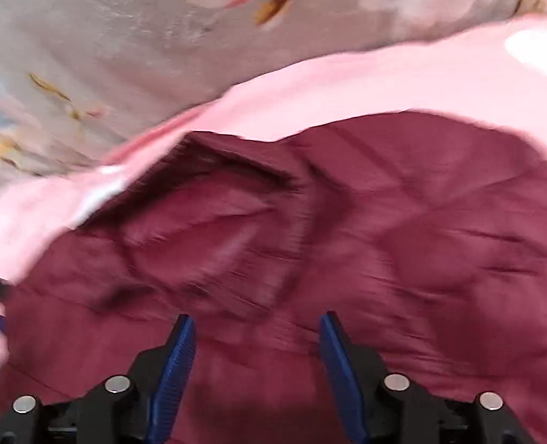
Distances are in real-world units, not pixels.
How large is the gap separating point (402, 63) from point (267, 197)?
0.665 feet

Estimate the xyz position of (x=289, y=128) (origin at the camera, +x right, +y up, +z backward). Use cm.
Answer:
(1.5, 8.3, -28.4)

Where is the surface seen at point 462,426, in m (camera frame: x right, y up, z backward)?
(0.050, -0.051, -0.062)

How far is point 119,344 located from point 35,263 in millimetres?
205

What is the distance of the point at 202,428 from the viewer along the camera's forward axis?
14.8cm

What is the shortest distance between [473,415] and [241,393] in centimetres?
12.1

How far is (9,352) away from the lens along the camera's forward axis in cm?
25.1

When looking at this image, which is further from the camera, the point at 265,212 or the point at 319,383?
the point at 265,212

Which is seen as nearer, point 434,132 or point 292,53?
point 434,132

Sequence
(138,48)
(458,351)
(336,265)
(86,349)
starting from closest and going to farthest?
(458,351)
(336,265)
(86,349)
(138,48)

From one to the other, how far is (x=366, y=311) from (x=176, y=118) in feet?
1.16

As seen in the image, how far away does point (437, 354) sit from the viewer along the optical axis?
0.12 meters

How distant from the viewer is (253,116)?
1.038 feet

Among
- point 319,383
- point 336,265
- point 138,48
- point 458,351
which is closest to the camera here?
point 458,351

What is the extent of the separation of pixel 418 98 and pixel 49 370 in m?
0.40

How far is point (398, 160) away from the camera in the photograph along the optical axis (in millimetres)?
191

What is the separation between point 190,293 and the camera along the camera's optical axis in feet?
0.72

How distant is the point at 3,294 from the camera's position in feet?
0.57

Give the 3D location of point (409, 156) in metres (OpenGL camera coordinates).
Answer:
(0.084, 0.040, -0.189)

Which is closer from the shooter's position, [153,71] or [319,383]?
[319,383]

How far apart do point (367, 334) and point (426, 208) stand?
7.4 centimetres

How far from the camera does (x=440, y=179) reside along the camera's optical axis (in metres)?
0.17

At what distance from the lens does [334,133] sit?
0.22m
